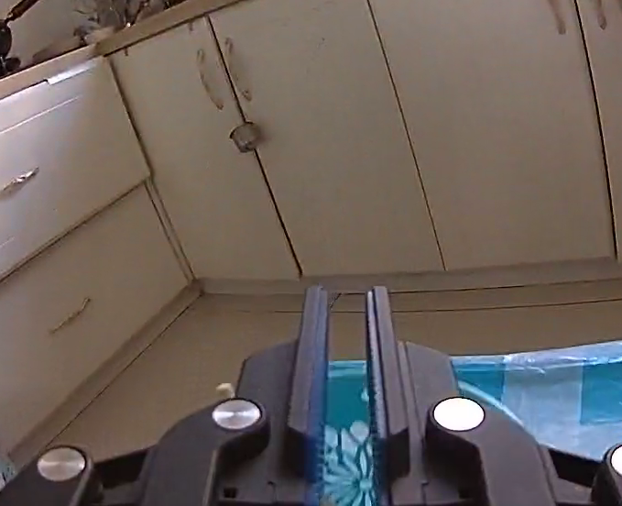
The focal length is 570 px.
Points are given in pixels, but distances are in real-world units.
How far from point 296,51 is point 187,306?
81.9 cm

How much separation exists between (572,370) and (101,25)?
1.81m

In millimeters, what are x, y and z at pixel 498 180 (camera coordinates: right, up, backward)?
(356, 133, -1022)

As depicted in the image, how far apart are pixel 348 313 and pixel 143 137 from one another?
67.5 centimetres

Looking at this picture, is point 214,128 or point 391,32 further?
point 214,128

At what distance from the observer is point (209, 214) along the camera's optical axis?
1.42 meters

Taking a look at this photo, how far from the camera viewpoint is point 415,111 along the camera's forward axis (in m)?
1.02

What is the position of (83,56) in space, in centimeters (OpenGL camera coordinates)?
(-56.3, 45.9, -123.5)

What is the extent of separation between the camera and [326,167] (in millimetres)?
1183

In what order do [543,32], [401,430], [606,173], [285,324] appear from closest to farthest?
1. [401,430]
2. [543,32]
3. [606,173]
4. [285,324]

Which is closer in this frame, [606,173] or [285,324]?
[606,173]

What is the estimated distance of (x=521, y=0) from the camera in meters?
0.82

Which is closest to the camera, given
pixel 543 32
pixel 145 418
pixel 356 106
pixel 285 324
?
pixel 543 32

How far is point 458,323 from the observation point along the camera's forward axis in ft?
3.71

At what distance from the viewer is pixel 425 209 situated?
1.13m

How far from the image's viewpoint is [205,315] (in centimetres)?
151.2

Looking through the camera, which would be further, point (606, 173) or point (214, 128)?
point (214, 128)

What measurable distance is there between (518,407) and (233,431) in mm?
316

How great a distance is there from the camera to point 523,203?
102.3 centimetres

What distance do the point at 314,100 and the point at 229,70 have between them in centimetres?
20.9

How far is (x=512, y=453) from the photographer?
0.07 meters

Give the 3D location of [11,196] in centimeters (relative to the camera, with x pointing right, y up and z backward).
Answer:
(-63.4, 9.8, -106.7)

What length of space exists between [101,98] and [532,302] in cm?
109.3
